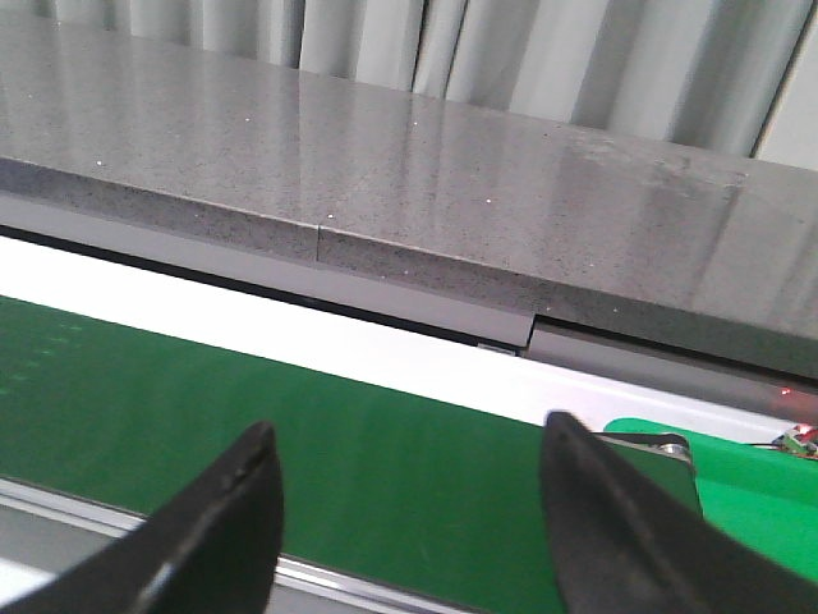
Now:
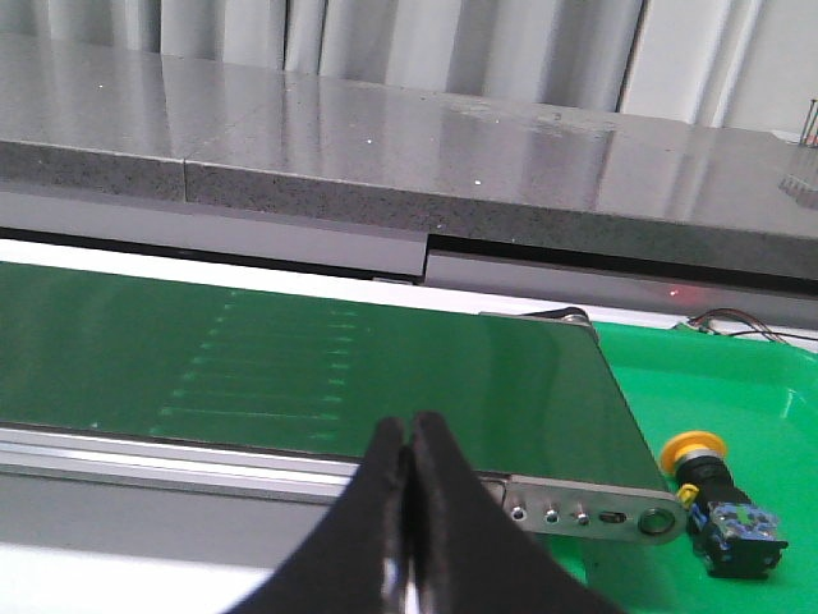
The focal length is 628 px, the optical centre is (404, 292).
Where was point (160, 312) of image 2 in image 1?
[293, 406]
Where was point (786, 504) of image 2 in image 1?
out of view
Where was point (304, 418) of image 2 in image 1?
[411, 549]
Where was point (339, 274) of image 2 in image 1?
[444, 336]
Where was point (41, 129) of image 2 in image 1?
[198, 180]
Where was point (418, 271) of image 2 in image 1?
[522, 342]
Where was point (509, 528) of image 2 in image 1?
on the gripper
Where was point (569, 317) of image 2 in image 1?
[670, 447]
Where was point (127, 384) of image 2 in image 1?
hidden
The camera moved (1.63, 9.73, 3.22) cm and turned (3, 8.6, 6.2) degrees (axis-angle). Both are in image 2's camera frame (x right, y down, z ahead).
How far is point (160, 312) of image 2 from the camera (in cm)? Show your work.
Same point in image 1: (293, 406)
Lens distortion: small
Without the rotation = (293, 406) rotated by (-3, -8.6, -6.2) degrees = (206, 463)
Shift in y = 463 - 312 = 151 px
Pixels from centre = 463 - 292 = 171 px
Depth = (focal length * move down - pixels from centre * move ahead) / shift = (628 * 9.73 - 171 * 3.22) / 151 = (6110.44 - 550.62) / 151 = 5559.82 / 151 = 36.8 cm
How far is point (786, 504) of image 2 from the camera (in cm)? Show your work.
Same point in image 1: out of view, so can't triangulate
Depth ≈ 38.6 cm
